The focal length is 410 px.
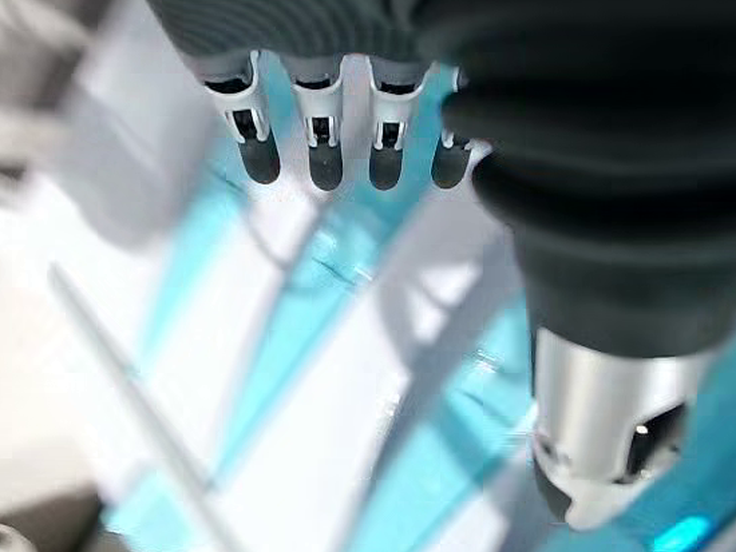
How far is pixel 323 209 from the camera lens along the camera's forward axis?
264 mm

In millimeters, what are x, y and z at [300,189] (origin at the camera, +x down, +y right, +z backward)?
(-58, -46, -276)

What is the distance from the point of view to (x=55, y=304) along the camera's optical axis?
399mm

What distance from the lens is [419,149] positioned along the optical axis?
0.236 metres

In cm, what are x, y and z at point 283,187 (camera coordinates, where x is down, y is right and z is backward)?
(-6.1, -5.9, -28.4)

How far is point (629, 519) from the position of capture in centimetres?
16.6

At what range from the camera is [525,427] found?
19.0 cm

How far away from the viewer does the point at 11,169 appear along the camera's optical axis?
547 mm

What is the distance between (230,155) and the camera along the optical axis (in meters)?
0.315

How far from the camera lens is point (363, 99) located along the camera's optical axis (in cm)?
25.9

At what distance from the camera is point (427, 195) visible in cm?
22.9

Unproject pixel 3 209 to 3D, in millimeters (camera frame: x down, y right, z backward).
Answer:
(-79, -435, -479)

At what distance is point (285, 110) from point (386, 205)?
0.367 ft
